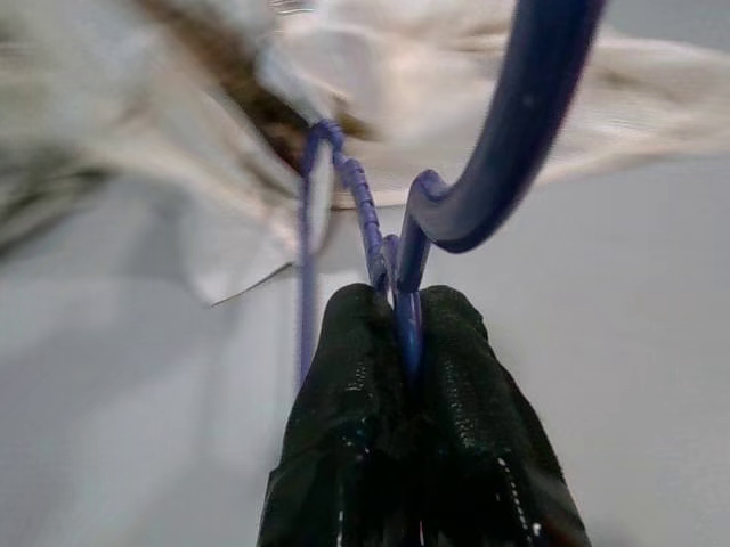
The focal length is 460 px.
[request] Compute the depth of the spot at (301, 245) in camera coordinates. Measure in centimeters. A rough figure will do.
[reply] 21
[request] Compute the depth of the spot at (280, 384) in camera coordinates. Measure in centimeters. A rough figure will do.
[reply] 18
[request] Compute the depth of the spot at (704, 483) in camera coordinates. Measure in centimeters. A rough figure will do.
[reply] 13
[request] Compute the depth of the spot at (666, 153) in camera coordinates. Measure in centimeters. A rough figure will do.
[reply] 23
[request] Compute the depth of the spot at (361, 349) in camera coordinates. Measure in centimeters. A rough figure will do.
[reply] 7
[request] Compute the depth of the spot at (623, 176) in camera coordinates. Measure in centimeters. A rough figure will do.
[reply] 22
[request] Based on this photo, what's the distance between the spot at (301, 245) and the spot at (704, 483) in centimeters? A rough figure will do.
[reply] 17
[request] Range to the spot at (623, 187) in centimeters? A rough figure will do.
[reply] 22
